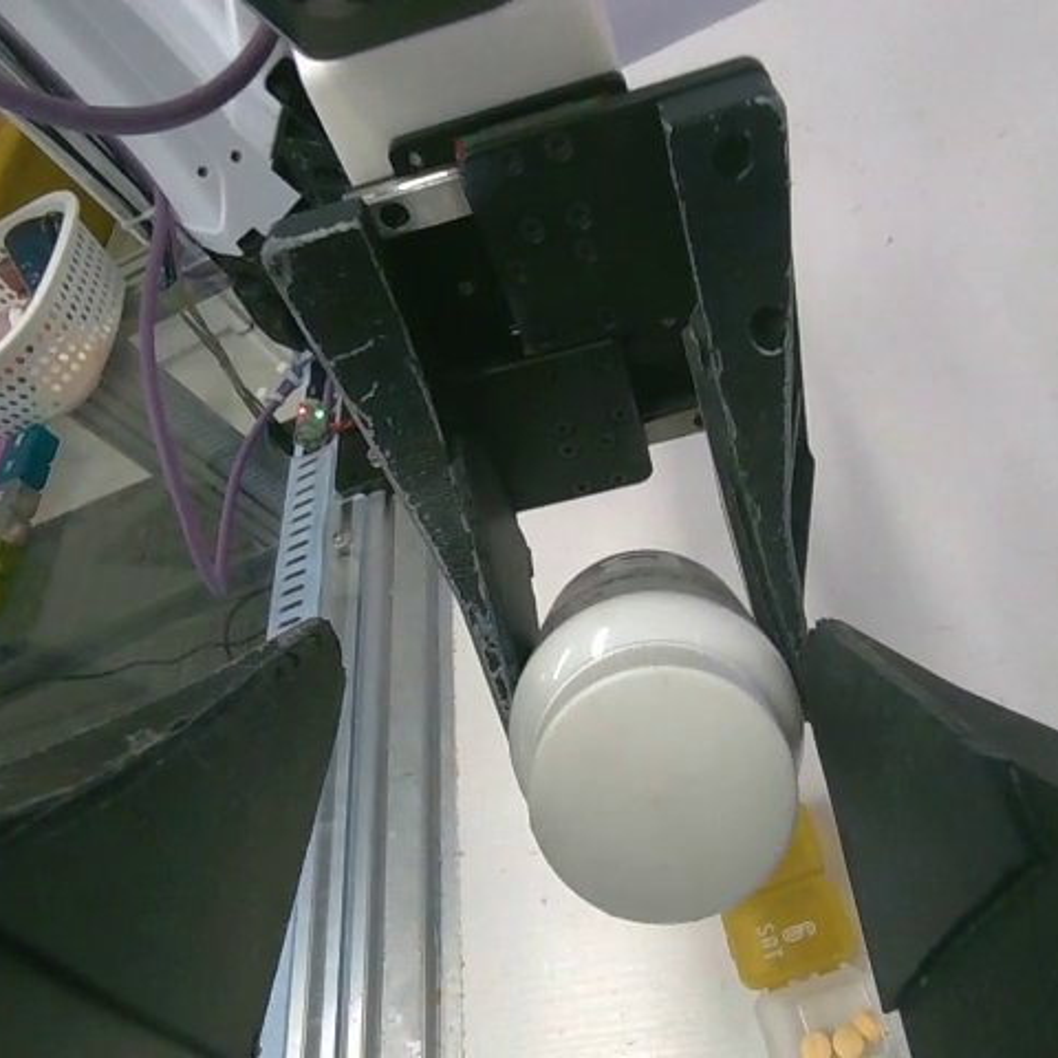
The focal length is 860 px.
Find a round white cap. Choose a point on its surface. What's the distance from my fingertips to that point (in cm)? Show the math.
Where the fingertips would meet: pixel (574, 636), depth ~ 14.9 cm
Round white cap: pixel (660, 792), depth ~ 12.1 cm
Forward = object depth - fingertip depth = 12.1 - 14.9 = -2.8 cm
Right of the fingertips ~ 1.2 cm
Down from the fingertips ~ 1.9 cm
Distance = sqrt(forward**2 + right**2 + down**2) = sqrt((-2.8)**2 + 1.2**2 + 1.9**2) = 3.6 cm
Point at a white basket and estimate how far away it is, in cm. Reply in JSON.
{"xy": [38, 375], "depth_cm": 70.1}
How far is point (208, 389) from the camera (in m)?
0.828
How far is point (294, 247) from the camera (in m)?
0.159
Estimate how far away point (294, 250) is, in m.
0.159
